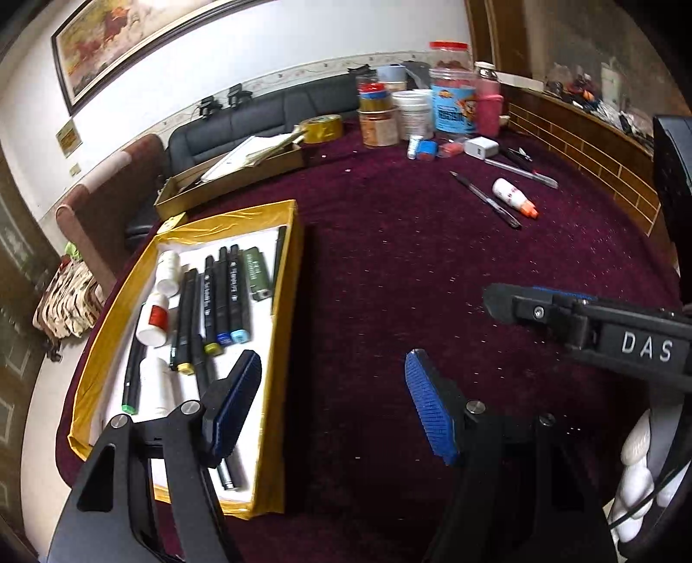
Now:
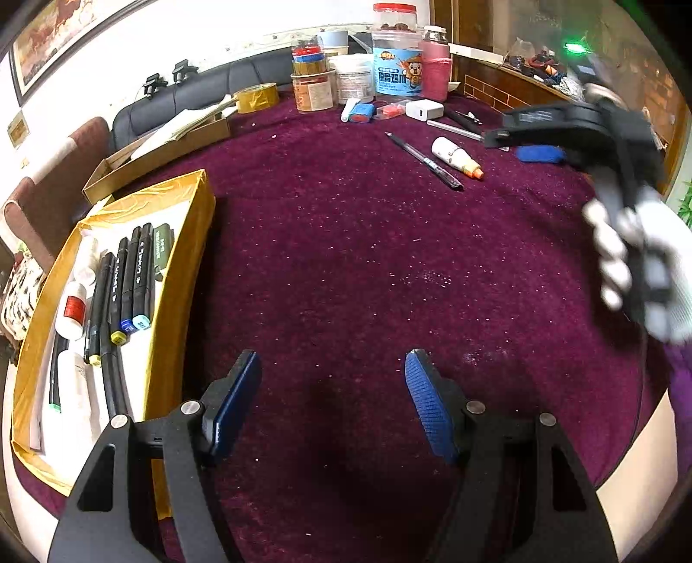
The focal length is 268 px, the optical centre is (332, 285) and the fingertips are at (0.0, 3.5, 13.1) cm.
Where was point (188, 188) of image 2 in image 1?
[277, 215]
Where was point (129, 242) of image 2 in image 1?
[217, 261]
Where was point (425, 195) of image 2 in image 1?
[491, 234]
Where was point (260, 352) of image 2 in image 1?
[362, 367]
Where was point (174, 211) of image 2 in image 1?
[262, 235]
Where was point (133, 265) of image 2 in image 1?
[226, 283]
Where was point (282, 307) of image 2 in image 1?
[380, 329]
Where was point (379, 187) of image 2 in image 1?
[452, 226]
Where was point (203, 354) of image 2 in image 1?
[310, 368]
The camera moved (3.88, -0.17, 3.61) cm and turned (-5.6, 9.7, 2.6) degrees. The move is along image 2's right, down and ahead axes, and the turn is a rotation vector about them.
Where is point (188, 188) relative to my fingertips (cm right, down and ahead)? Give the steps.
In image 1: (277, 215)
Lens distortion: too large to triangulate
Depth ≈ 26.4 cm
Right of the camera ≈ -16.7 cm
Down from the camera ≈ -11.2 cm
Offset = (right, down, depth) − fingertips = (-16.7, -11.2, 26.4) − (0.0, 3.5, 13.1) = (-16.7, -14.7, 13.3) cm
Would the fingertips close on that exact spot? no
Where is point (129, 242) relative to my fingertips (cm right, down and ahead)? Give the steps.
In image 1: (217, 261)
Lens distortion: too large to triangulate
Depth ≈ 23.2 cm
Right of the camera ≈ -22.6 cm
Down from the camera ≈ -4.7 cm
Offset = (right, down, depth) − fingertips = (-22.6, -4.7, 23.2) − (0.0, 3.5, 13.1) = (-22.6, -8.2, 10.1) cm
Would the fingertips close on that exact spot? no
